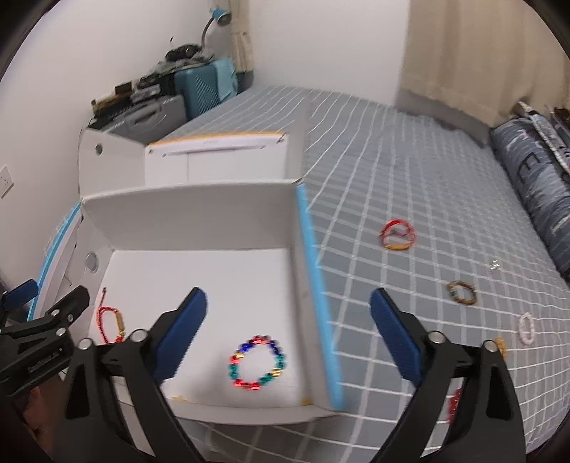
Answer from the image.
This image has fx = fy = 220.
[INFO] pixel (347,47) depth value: 80 cm.
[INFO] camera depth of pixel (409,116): 87 cm.
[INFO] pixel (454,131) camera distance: 81 cm.
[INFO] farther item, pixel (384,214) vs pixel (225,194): Pixel (384,214).
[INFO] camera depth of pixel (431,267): 31 cm.
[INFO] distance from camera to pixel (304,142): 25 cm.
